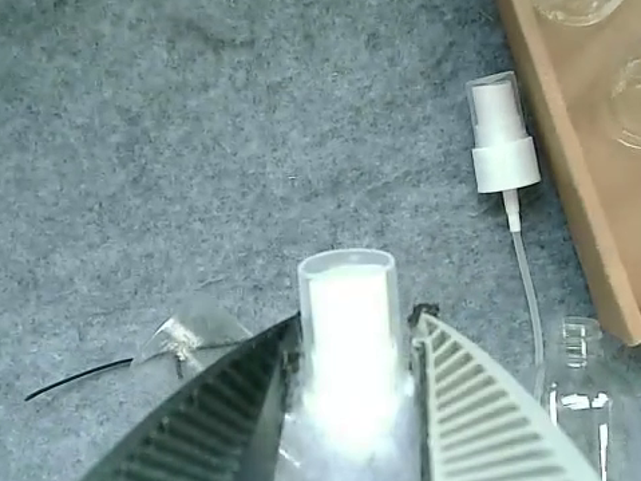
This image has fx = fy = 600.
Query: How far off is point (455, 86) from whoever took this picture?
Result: About 234 millimeters
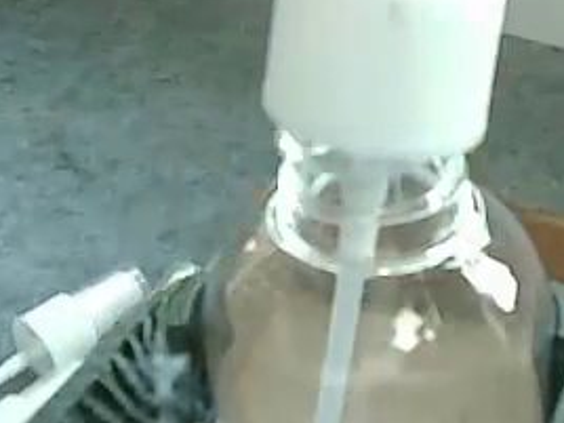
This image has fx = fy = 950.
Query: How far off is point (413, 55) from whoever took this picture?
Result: About 87 millimeters
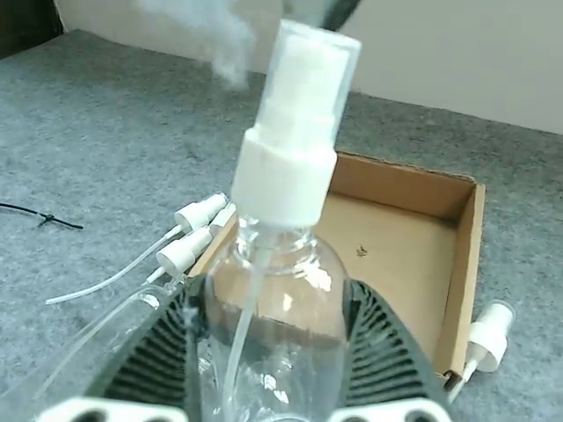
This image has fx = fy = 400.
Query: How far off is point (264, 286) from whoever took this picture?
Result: About 103 millimeters
